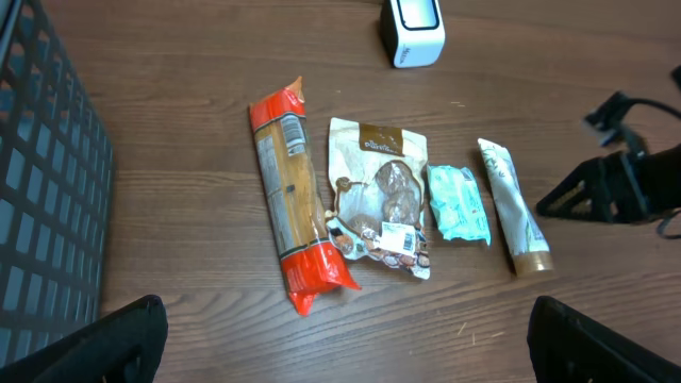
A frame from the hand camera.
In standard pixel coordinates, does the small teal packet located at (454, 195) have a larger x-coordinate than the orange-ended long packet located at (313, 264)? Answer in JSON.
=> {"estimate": "yes"}
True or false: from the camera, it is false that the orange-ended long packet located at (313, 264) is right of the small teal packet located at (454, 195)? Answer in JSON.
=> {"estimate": "true"}
